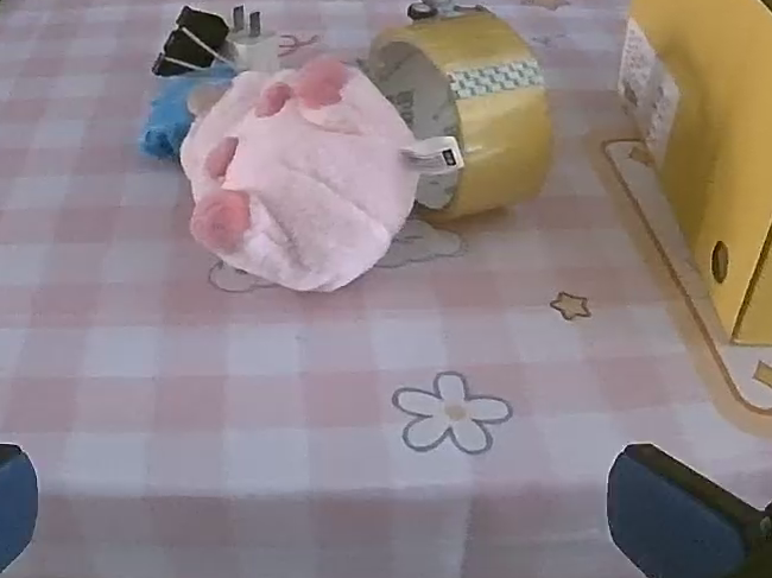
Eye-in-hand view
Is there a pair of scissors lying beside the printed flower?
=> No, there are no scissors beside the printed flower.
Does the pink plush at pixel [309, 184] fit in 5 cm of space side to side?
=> No.
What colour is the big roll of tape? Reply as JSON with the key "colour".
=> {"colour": "yellow"}
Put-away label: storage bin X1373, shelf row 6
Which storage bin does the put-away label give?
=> Bin X1373
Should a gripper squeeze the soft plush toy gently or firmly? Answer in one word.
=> Gently
